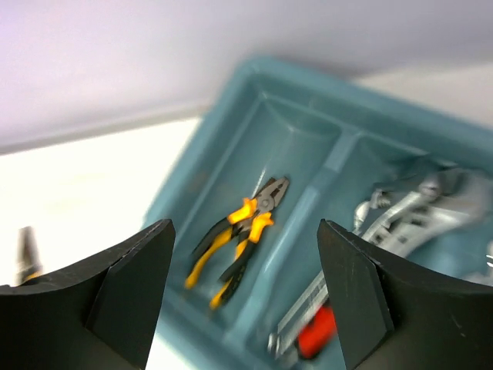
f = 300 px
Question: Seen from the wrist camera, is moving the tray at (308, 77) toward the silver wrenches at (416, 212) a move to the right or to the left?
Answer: Right.

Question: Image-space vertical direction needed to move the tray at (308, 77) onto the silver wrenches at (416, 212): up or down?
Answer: Down.

